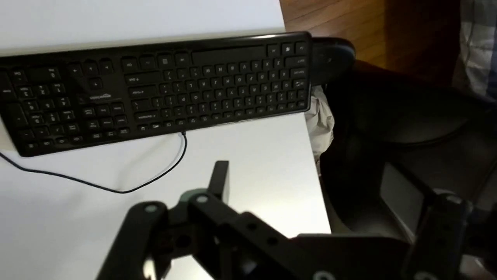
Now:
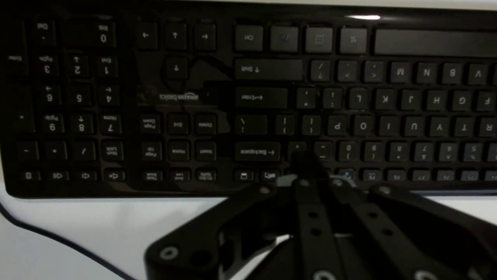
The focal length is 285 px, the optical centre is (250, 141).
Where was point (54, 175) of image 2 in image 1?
[45, 143]
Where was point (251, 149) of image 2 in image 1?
[143, 116]
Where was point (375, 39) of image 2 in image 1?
[192, 57]
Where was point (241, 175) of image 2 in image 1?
[141, 128]
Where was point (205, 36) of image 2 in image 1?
[107, 67]
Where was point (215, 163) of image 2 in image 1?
[127, 124]
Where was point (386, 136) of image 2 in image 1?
[208, 99]
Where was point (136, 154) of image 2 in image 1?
[85, 127]
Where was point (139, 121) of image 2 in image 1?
[82, 111]
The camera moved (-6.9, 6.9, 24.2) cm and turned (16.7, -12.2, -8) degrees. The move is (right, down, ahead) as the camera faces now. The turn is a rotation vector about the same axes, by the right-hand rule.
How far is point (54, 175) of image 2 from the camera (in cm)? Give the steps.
Match in image 1: (45, 143)
Lens distortion: small
Corrected for the turn = (45, 143) rotated by (-16.7, 12.2, 8) degrees = (118, 201)
Shift in x = 118 - 54 = 64 px
Pixels from centre = 118 - 250 = -132 px
Depth = (focal length * move right - pixels from centre * move ahead) / shift = (285 * (-6.9) - (-132) * 24.2) / 64 = (-1966.5 - (-3194.4)) / 64 = 1227.9 / 64 = 19.2 cm
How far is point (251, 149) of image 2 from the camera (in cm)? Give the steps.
Match in image 1: (143, 116)
Lens distortion: small
Corrected for the turn = (143, 116) rotated by (-16.7, 12.2, 8) degrees = (206, 189)
Shift in x = 206 - 251 = -45 px
Pixels from centre = 206 - 250 = -44 px
Depth = (focal length * move right - pixels from centre * move ahead) / shift = (285 * (-6.9) - (-44) * 24.2) / (-45) = (-1966.5 - (-1064.8)) / (-45) = -901.7 / (-45) = 20.0 cm
